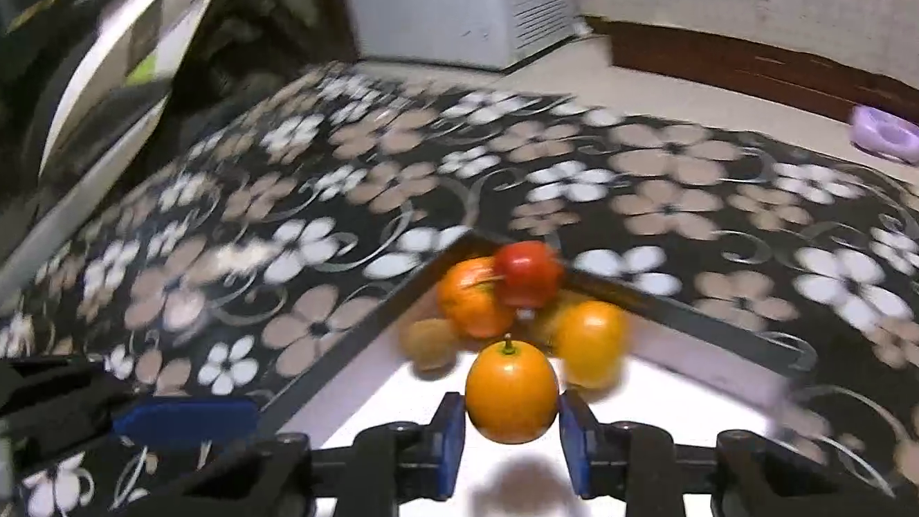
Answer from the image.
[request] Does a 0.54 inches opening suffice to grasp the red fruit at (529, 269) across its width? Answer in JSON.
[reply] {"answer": false}
